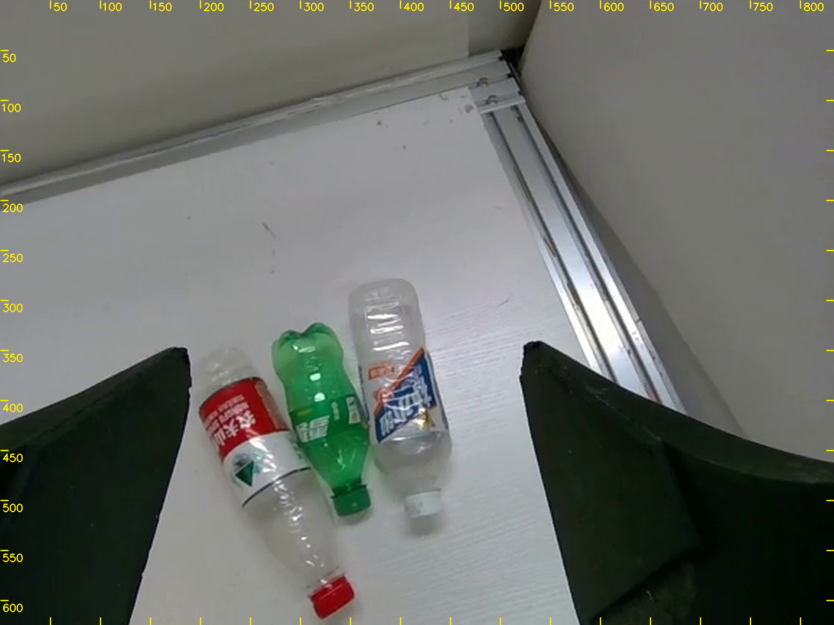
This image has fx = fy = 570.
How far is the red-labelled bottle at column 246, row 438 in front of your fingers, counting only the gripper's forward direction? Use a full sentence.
Along where the gripper points, the separation between its tips and the red-labelled bottle at column 246, row 438 is 11.5 cm.
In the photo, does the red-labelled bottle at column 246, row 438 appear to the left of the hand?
Yes
